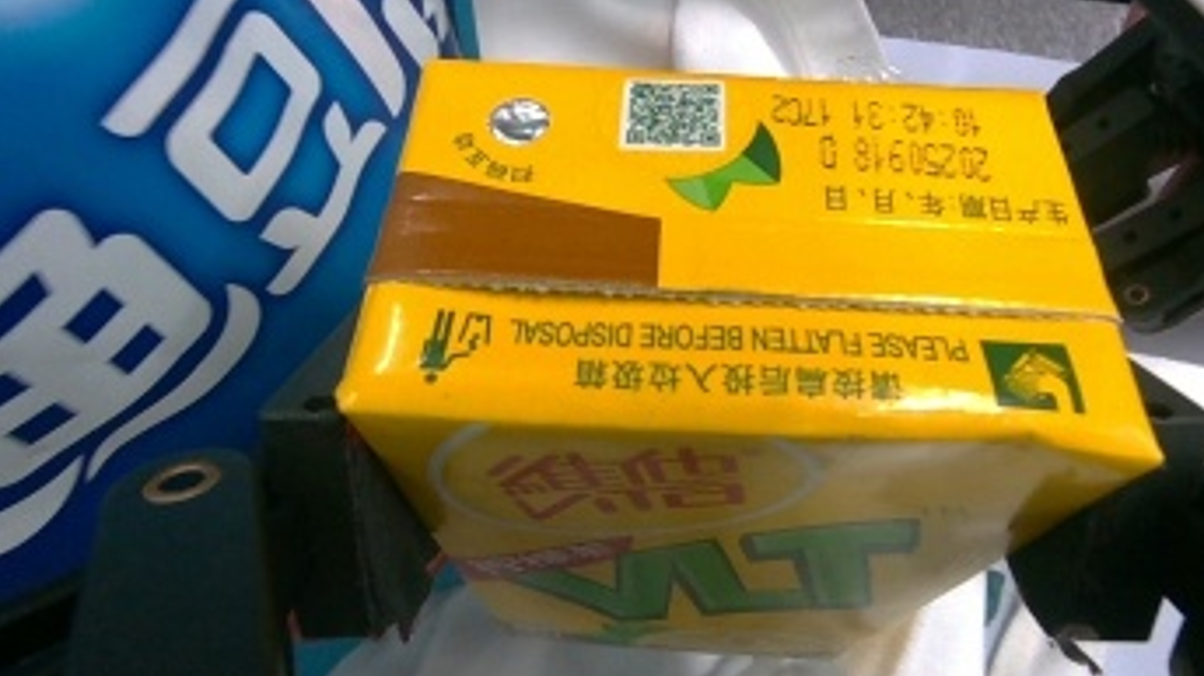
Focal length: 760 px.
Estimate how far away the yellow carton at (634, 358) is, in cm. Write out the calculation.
Actual size ≈ 6.9 cm
Endpoints: (354, 343), (1133, 385)
Size in pixels = √((1133 - 354)² + (385 - 343)²) = 780 px
Depth = focal length · actual size / size in pixels = 760 · 6.9 / 780 = 6.7 cm
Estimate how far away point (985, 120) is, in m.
0.082
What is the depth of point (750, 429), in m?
0.064
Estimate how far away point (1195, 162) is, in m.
0.184
